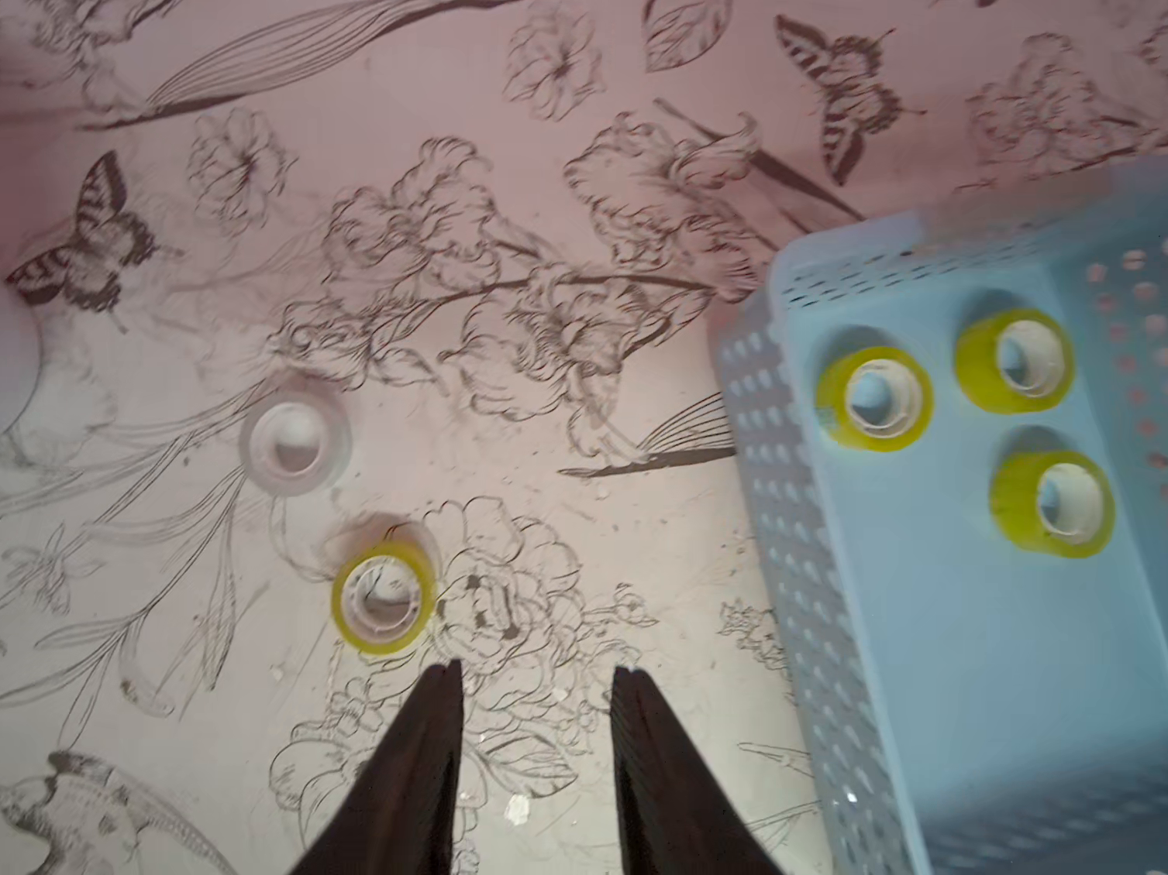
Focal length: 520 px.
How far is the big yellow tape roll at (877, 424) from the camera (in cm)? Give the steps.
Actual size ~ 4.8 cm
Edges: (873, 348), (873, 451)
Apparent size = 451 - 348 = 103 px
Depth = focal length * actual size / apparent size = 520 * 4.8 / 103 = 24.2 cm
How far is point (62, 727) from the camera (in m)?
0.240
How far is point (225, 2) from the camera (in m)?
0.283
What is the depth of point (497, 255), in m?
0.273
